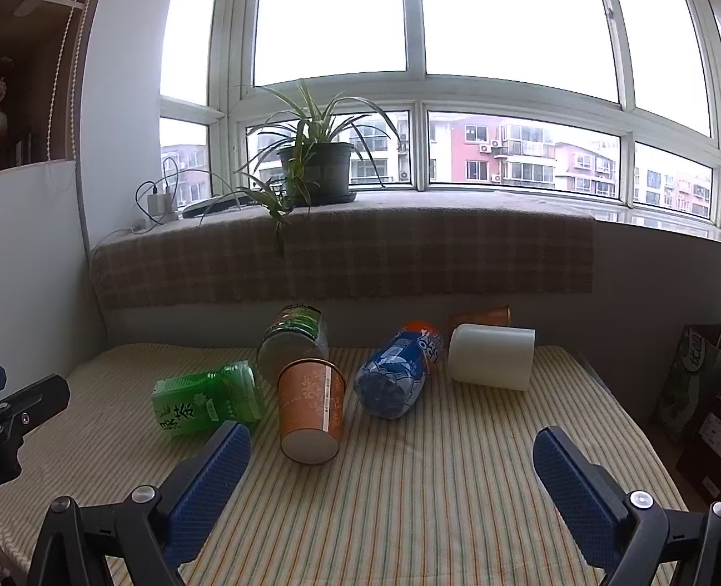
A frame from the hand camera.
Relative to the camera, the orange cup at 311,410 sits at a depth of 0.279 metres.
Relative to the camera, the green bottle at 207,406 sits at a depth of 0.309 metres.
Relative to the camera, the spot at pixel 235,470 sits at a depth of 0.090 metres.
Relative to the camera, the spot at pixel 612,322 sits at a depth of 0.486 metres.
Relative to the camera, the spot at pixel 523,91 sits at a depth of 1.039 metres.
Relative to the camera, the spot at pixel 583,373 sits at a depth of 0.371 metres.
